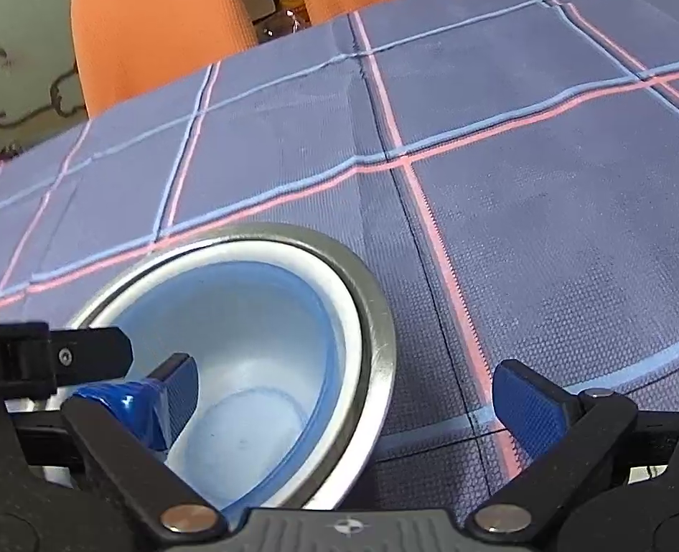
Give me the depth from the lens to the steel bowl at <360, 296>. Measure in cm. Approximately 16.4 cm
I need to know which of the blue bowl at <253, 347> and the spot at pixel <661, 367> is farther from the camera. The blue bowl at <253, 347>
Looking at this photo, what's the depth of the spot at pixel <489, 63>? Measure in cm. Approximately 33.4 cm
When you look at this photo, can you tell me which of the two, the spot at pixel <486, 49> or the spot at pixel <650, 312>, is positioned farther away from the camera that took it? The spot at pixel <486, 49>
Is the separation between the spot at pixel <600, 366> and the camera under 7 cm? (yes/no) No
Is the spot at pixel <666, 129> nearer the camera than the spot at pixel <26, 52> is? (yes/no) Yes
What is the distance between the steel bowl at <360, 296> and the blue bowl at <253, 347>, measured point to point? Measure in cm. Approximately 6.8 cm
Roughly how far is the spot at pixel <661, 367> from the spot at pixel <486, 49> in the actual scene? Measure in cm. Approximately 27.4 cm
